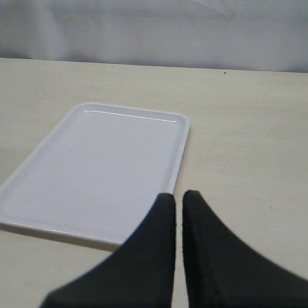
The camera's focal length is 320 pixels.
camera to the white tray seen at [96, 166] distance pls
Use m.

0.422 metres, roughly.

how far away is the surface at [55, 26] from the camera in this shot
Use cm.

That's 66.6 centimetres.

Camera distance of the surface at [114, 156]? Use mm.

Close to 438 millimetres.

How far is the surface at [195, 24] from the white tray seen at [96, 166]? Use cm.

roughly 37.6 centimetres

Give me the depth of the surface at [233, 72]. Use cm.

Estimated at 66.5 centimetres.

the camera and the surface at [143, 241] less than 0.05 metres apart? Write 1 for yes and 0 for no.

0

